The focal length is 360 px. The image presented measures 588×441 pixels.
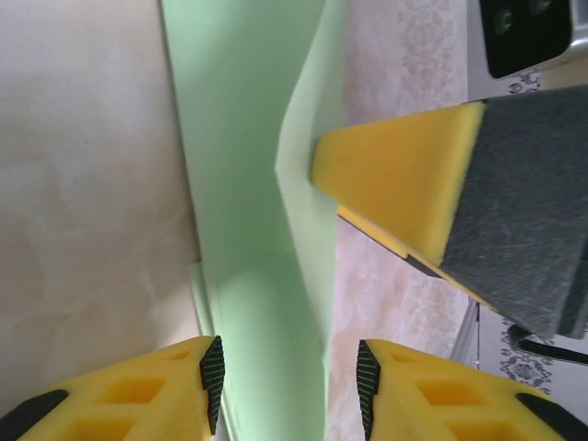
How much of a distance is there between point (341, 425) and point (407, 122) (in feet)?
0.573

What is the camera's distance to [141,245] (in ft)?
0.302

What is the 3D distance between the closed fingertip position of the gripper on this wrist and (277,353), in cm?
5.3

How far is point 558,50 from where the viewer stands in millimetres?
123

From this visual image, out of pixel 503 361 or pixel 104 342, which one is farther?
pixel 503 361

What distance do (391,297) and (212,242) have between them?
17.3cm

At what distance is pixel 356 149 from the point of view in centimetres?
9.1

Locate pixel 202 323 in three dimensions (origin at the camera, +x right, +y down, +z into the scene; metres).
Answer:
(-0.026, 0.031, 0.111)

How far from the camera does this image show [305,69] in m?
0.147

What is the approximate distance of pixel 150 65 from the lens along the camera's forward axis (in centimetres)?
9.1

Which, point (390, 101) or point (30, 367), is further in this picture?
point (390, 101)

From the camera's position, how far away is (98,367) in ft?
0.279

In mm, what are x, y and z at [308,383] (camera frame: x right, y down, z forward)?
(9, 73, 164)

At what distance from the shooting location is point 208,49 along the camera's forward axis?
10.6 centimetres

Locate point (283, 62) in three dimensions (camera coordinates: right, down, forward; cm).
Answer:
(-0.2, -6.1, 13.6)

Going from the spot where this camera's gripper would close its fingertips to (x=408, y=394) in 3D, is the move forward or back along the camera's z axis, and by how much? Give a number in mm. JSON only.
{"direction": "back", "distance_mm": 31}

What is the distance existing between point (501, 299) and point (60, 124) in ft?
0.336

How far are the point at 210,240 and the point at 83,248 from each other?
38 mm

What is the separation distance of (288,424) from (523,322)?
109 millimetres

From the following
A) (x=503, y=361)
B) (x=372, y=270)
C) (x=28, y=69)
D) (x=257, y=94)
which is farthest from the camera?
(x=503, y=361)

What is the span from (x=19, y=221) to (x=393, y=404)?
0.265ft

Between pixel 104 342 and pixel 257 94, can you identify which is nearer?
pixel 104 342

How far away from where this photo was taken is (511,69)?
14.3cm

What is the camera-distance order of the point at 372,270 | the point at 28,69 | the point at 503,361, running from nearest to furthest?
the point at 28,69, the point at 372,270, the point at 503,361

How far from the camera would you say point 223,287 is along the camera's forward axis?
0.117 metres

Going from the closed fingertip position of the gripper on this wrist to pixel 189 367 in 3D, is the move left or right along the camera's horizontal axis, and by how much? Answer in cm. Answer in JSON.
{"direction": "left", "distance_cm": 2.1}

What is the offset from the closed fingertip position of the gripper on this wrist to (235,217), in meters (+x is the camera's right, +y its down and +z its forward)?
(-0.018, -0.036, 0.026)
